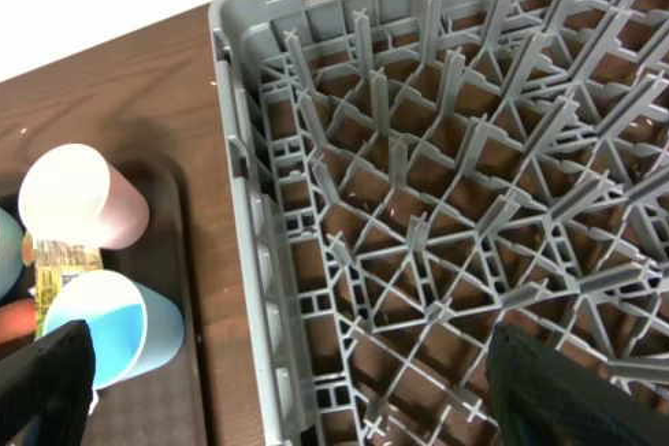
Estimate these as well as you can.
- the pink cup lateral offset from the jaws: 18.1 centimeters to the left.
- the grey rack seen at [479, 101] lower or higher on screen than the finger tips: Higher.
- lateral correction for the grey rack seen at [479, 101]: Right.
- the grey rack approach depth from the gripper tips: 29.6 centimeters.
